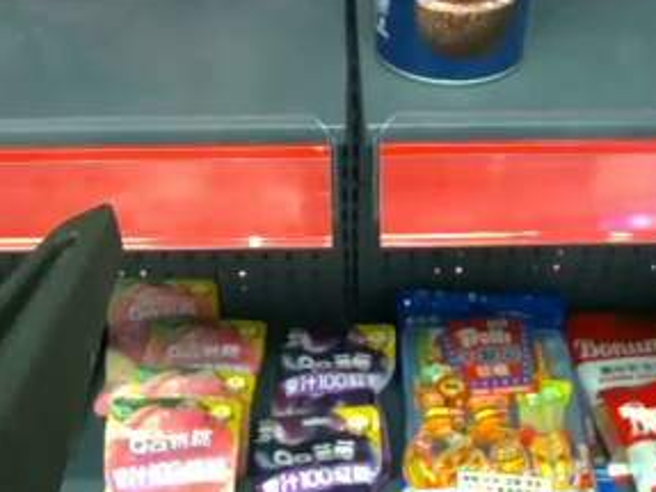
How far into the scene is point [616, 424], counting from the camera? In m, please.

Approx. 0.618 meters

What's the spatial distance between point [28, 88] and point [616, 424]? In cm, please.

Approx. 52.6 centimeters

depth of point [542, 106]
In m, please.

Approx. 0.283 meters

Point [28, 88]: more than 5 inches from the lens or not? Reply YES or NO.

YES

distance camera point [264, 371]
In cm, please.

Approx. 70.5 centimeters

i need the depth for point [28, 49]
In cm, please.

Approx. 34.8 centimeters

